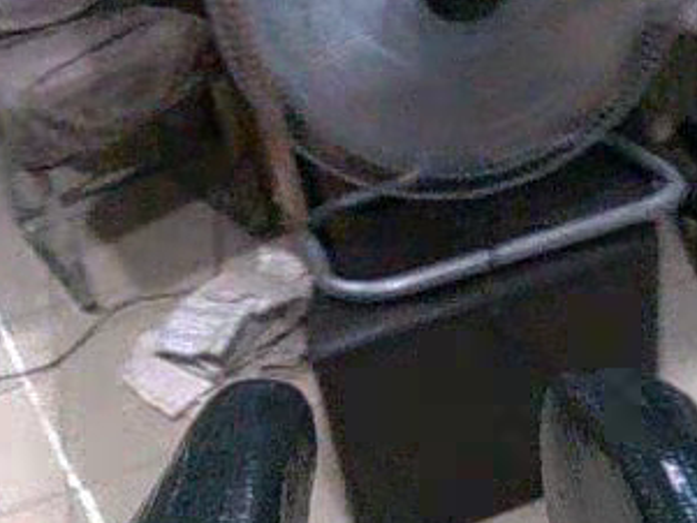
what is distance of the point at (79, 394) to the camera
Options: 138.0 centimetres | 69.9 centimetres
138.0 centimetres
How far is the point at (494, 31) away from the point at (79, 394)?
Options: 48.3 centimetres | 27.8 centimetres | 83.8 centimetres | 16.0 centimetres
83.8 centimetres
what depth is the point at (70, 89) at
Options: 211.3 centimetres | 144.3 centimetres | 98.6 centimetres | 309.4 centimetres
144.3 centimetres
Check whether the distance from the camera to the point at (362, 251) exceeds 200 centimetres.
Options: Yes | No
No
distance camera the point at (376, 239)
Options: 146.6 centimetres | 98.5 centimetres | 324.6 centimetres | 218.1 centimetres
98.5 centimetres
